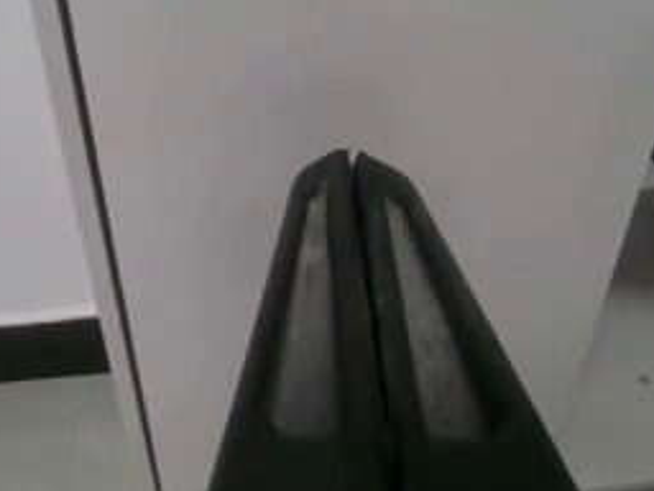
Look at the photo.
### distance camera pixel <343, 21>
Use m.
0.296

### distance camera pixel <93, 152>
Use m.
0.308

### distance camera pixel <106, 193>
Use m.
0.320

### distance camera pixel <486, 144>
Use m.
0.347

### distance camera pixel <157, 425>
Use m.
0.421

